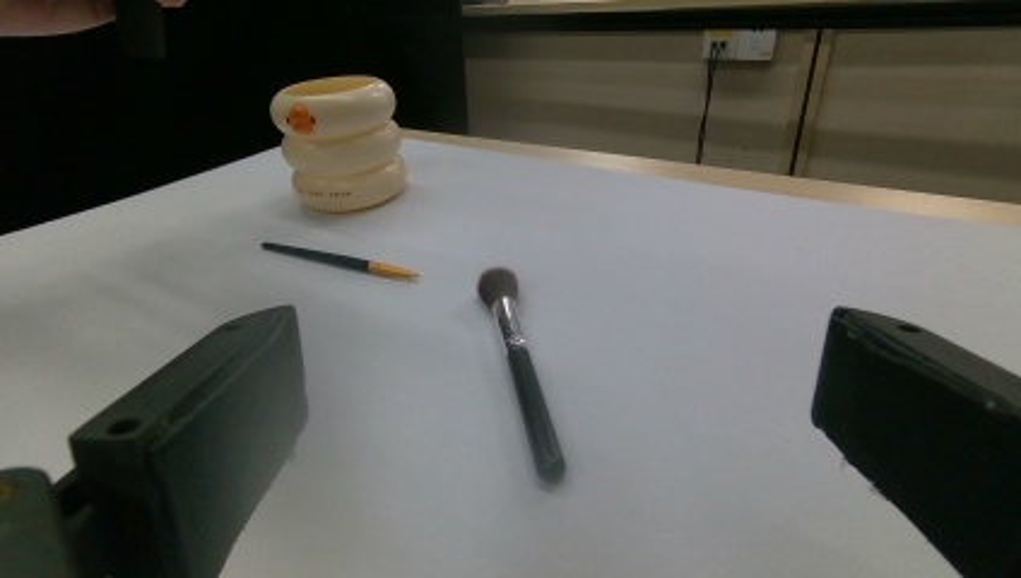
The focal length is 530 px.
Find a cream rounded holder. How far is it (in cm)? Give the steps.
Position in the image: (331, 193)
Edges: (299, 195), (406, 177)
Apparent span = √((406 − 299)² + (195 − 177)²) = 109 px
Real span ≈ 9.3 cm
Depth = focal length × real span / apparent span = 530 × 9.3 / 109 = 45.2 cm
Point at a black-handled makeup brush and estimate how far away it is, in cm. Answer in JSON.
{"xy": [497, 282], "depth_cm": 30.6}
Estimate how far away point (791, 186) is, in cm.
48.0
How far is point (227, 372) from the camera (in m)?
0.067
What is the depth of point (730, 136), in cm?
145.2
